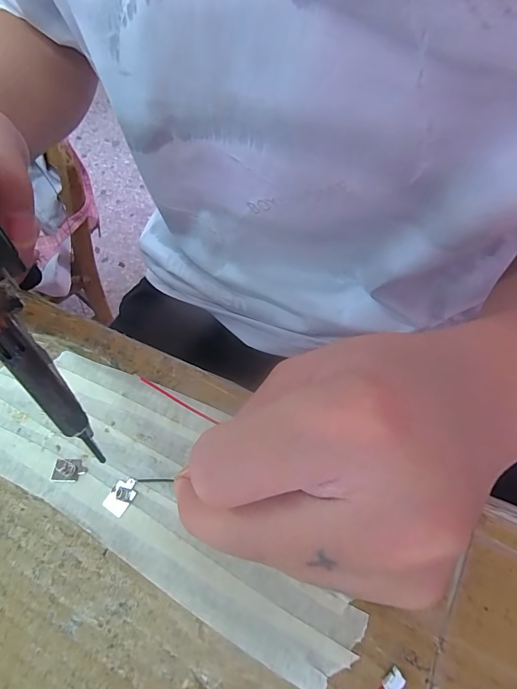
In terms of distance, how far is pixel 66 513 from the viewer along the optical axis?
150mm

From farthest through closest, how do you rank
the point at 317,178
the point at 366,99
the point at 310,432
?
the point at 317,178
the point at 366,99
the point at 310,432

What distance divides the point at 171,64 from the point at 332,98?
93 mm

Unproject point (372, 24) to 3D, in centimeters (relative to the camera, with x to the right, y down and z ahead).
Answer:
(4.6, -13.2, 16.1)

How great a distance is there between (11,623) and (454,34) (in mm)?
278

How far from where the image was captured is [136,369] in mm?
184

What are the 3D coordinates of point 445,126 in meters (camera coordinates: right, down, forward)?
(0.088, -0.103, 0.187)

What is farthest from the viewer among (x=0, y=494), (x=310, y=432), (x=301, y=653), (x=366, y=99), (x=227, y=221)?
(x=227, y=221)

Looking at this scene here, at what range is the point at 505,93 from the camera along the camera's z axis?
16.6 centimetres

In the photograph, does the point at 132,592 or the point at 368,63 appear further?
the point at 368,63

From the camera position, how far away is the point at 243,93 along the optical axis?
209 millimetres

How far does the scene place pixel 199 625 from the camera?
0.133m

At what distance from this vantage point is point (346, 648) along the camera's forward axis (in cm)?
13.0

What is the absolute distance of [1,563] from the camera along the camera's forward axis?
14.1cm

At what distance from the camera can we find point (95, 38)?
21.1cm

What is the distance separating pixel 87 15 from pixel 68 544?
26.6cm

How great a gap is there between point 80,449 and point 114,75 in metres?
0.217

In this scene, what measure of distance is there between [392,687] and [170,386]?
133mm

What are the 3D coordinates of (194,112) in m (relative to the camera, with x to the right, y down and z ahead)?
(-0.039, -0.141, 0.230)

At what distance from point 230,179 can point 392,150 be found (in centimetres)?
10.8

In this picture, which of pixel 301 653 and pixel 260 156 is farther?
pixel 260 156

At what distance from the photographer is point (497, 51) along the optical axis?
155mm

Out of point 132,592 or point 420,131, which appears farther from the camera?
point 420,131
